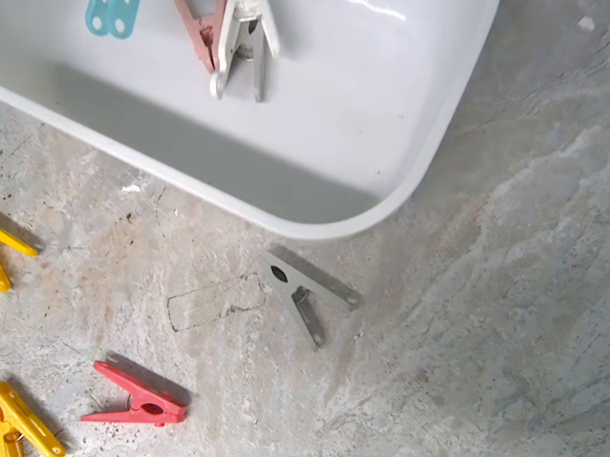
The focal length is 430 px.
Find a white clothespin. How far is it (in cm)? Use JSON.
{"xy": [249, 27], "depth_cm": 25.1}
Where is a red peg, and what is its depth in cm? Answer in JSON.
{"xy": [152, 409], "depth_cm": 22.6}
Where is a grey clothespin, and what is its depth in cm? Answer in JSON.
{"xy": [292, 282], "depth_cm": 22.6}
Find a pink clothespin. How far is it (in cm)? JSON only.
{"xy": [203, 30], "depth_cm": 25.3}
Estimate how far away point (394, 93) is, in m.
0.244
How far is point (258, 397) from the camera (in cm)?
22.8
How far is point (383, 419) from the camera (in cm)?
22.0
